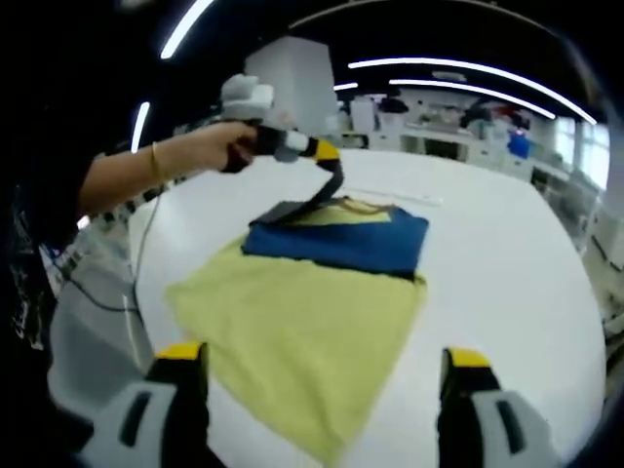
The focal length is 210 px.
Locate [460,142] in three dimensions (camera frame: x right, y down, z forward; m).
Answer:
(1.581, -1.243, 1.660)

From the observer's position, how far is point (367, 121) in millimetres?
2086

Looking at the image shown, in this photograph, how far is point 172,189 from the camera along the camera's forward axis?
4.338 feet

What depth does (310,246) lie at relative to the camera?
1.117ft

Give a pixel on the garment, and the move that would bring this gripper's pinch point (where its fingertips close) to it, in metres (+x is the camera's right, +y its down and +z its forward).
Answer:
(312,292), offset (-0.022, -0.003, 0.136)

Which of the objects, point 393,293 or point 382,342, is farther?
point 393,293

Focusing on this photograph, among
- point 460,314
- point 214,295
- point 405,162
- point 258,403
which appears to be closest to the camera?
point 258,403

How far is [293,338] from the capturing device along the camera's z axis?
0.693ft

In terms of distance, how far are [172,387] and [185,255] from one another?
42.7 cm

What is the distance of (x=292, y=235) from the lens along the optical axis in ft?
1.229

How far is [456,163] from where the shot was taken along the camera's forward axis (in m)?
0.734

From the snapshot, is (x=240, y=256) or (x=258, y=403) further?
(x=240, y=256)

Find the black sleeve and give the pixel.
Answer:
(327,190)

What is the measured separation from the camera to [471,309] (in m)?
0.196

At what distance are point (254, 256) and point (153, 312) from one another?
0.734 feet

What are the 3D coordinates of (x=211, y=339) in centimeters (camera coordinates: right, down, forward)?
(-13.9, 11.1, 21.7)

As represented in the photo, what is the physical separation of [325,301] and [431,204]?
1.173 ft

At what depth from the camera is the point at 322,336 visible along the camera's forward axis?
0.208 metres

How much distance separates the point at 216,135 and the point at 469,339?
0.372 metres
